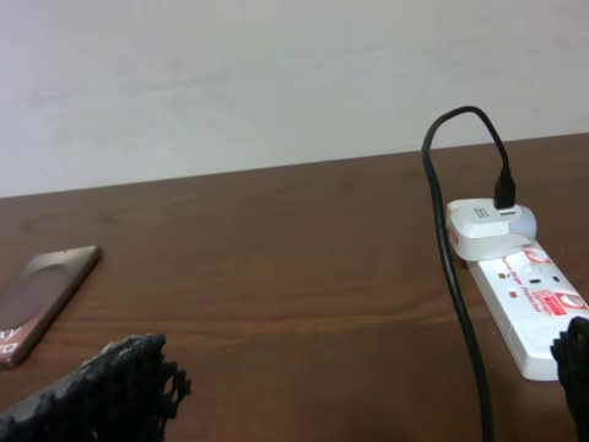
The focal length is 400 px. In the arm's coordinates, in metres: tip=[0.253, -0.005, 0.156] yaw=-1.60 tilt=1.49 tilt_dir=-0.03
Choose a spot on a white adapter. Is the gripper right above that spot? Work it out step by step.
White adapter: at (488, 224)
Where the gripper would land: below the image
Error right in the image ≈ 0.106 m
Error up in the image ≈ 0.221 m
Image right, in the arm's axes = (cos(yaw), sin(yaw)) = (cos(-1.60), sin(-1.60)) = (-0.029, -1.000)
Image up, in the arm's axes = (-sin(yaw), cos(yaw)) = (1.000, -0.029)
Move = error right × image right + error up × image up = 0.106 × (-0.029, -1.000) + 0.221 × (1.000, -0.029) = (0.218, -0.112) m
Target = tip + move = (0.253, -0.005) + (0.218, -0.112) = (0.471, -0.117) m
Distance to move = √(0.218² + (-0.112)²) = 0.245 m
Lined up (within 0.02 m)? 0.245 ≥ 0.02, so no
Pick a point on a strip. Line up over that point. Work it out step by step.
Strip: at (531, 301)
Where the gripper would land: below the image
Error right in the image ≈ 0.121 m
Error up in the image ≈ 0.161 m
Image right, in the arm's axes = (cos(yaw), sin(yaw)) = (cos(-1.60), sin(-1.60)) = (-0.029, -1.000)
Image up, in the arm's axes = (-sin(yaw), cos(yaw)) = (1.000, -0.029)
Move = error right × image right + error up × image up = 0.121 × (-0.029, -1.000) + 0.161 × (1.000, -0.029) = (0.157, -0.126) m
Target = tip + move = (0.253, -0.005) + (0.157, -0.126) = (0.410, -0.131) m
Distance to move = √(0.157² + (-0.126)²) = 0.201 m
Lined up before moving (within 0.02 m)? 0.201 ≥ 0.02, so no
